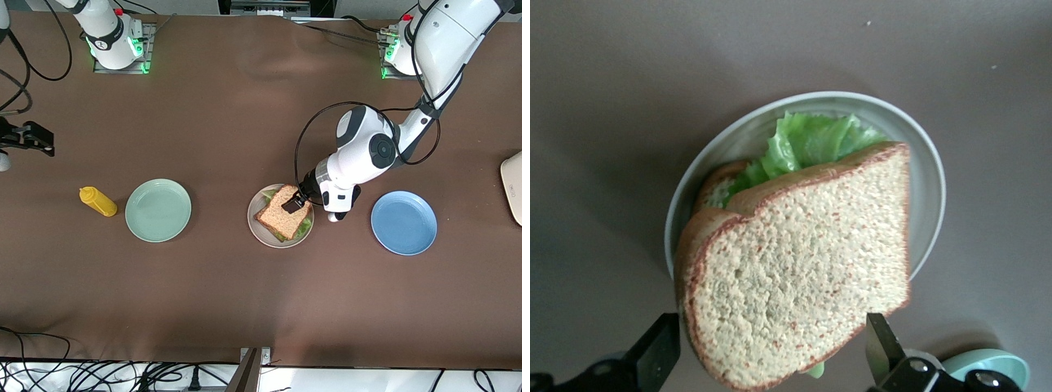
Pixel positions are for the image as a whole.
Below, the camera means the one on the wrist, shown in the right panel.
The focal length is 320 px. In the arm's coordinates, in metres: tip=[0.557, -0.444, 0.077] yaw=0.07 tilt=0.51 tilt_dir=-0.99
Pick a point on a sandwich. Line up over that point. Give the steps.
Sandwich: at (800, 270)
Spot straight below the gripper: (774, 319)
Offset right in the image: about 0.014 m
Offset up in the image: about 0.029 m
Image right, in the arm's axes = (cos(yaw), sin(yaw)) = (cos(0.07), sin(0.07)) = (0.998, 0.070)
Image up, in the arm's axes = (-sin(yaw), cos(yaw)) = (-0.070, 0.998)
Move = offset right * image right + offset up * image up = 0.014 * (0.998, 0.070) + 0.029 * (-0.070, 0.998) = (0.012, 0.030) m
Goal = tip + move = (0.557, -0.444) + (0.012, 0.030) = (0.569, -0.414) m
Length of the move = sqrt(0.012^2 + 0.030^2) = 0.032 m
Already lined up (within 0.02 m)? 0.032 >= 0.02, so no
